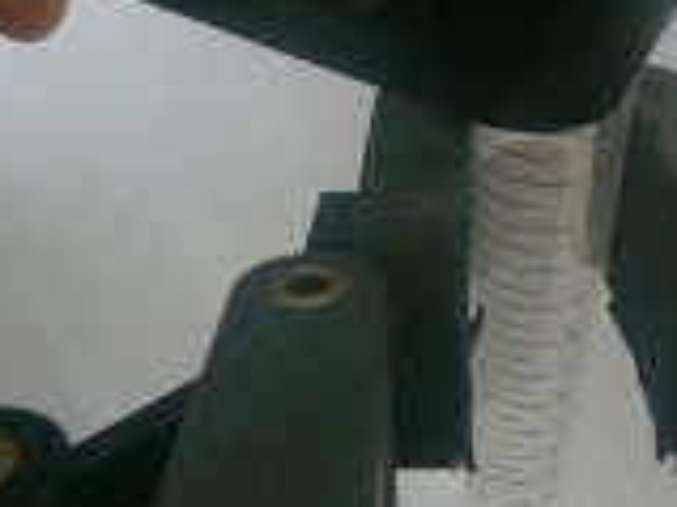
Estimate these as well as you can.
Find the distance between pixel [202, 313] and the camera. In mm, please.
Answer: 203 millimeters
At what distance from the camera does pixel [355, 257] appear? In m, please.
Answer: 0.079 meters
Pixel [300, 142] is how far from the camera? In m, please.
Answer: 0.229 meters
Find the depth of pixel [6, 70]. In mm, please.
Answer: 255 millimeters
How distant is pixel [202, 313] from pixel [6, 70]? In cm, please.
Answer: 9.9 centimeters
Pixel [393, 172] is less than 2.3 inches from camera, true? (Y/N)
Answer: N
